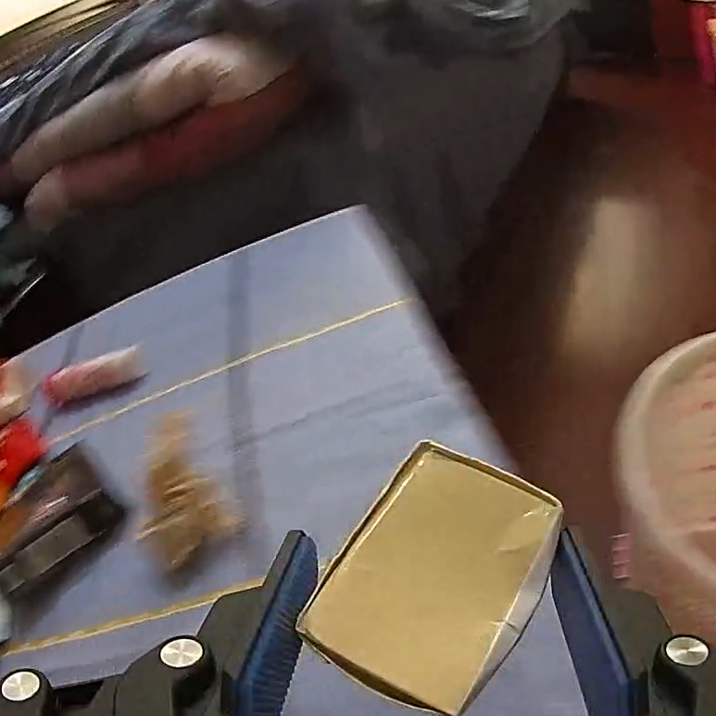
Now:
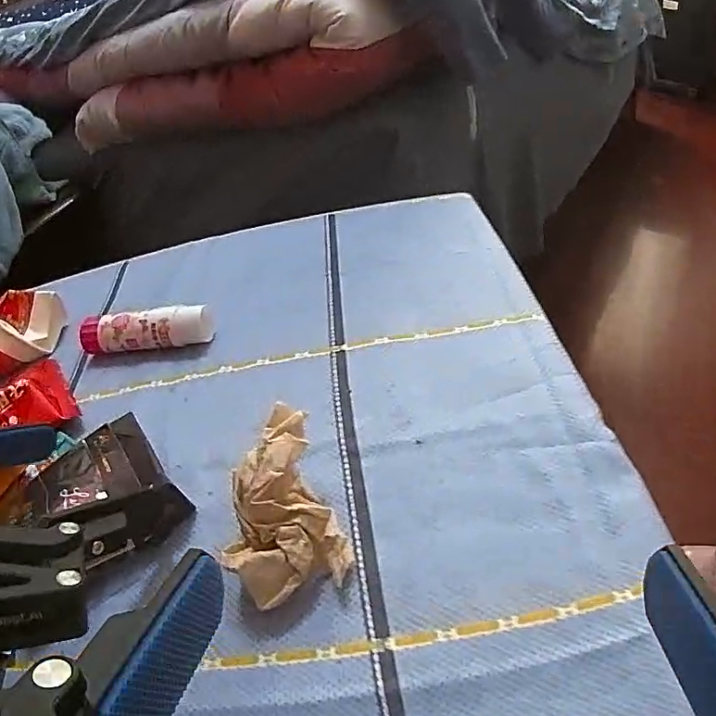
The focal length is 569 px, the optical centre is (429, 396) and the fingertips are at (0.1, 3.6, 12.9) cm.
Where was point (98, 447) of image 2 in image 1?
[53, 475]
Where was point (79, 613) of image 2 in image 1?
[49, 599]
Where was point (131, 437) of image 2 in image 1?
[77, 462]
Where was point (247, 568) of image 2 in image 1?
[153, 541]
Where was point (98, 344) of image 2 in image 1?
[59, 395]
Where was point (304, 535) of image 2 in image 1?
[185, 509]
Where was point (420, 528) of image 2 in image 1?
[298, 488]
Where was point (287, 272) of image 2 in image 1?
[201, 307]
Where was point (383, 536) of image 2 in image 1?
[270, 500]
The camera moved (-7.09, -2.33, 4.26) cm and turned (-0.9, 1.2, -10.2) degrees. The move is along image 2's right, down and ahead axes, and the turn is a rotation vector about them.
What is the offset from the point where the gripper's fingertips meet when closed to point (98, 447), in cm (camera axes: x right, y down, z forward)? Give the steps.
In image 1: (53, 475)
Lens distortion: too large to triangulate
Depth by eye: about 21.7 cm
Right of the camera: about -14.4 cm
Down from the camera: about 2.3 cm
From the fingertips = (right, down, depth) - fingertips = (-14.4, 2.3, 21.7) - (0.1, 3.6, 12.9) = (-14.5, -1.3, 8.8) cm
Between the fingers? no
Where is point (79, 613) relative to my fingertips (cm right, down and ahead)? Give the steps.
In image 1: (49, 599)
Lens distortion: too large to triangulate
Depth by eye: about 12.8 cm
Right of the camera: about -9.8 cm
Down from the camera: about 6.1 cm
From the fingertips = (right, down, depth) - fingertips = (-9.8, 6.1, 12.8) - (0.1, 3.6, 12.9) = (-9.9, 2.5, -0.1) cm
Between the fingers? no
